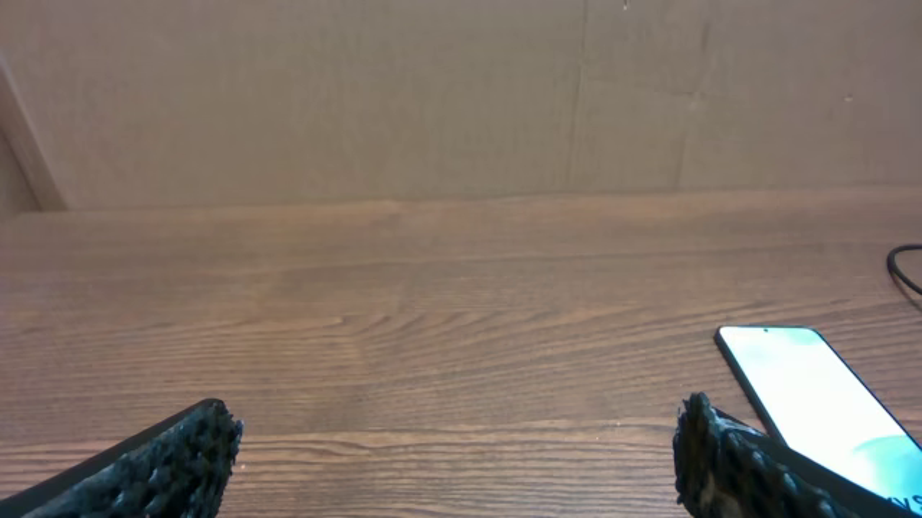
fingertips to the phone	30.7 centimetres
